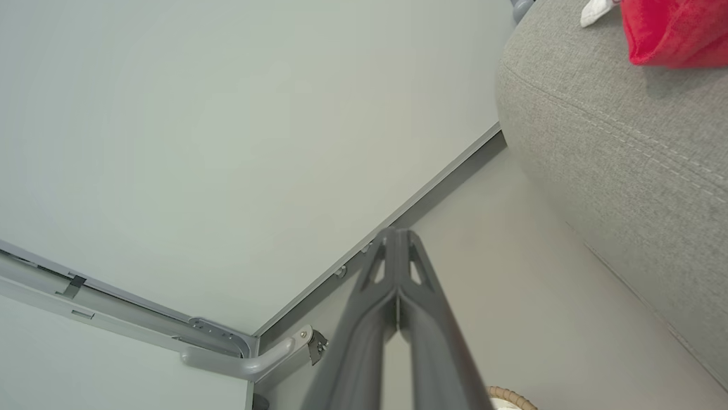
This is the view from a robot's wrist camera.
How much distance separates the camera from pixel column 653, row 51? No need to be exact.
168 millimeters

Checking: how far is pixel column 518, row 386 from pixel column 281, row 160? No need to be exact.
539 millimeters

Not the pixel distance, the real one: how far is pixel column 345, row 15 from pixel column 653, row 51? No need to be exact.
464 millimeters

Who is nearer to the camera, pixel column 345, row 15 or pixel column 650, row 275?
pixel column 650, row 275

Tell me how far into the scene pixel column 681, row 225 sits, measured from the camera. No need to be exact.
171 millimeters

